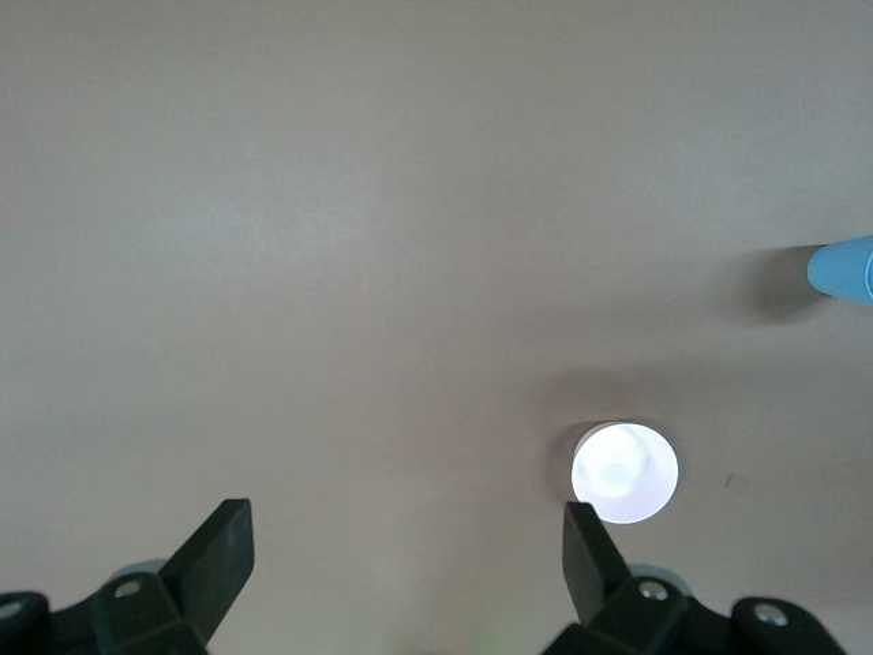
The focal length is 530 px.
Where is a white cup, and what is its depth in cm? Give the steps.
Pixel: (624, 474)
Opposite edges: (572, 474), (678, 474)
Span in pixels = 678 − 572 = 106 px
Actual span ≈ 12.0 cm
Distance = focal length × actual span / span in pixels = 530 × 12.0 / 106 = 60.0 cm
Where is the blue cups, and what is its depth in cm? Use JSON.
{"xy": [845, 270], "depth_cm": 52.1}
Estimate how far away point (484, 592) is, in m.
0.671
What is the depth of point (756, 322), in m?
0.603
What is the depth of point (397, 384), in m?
0.631
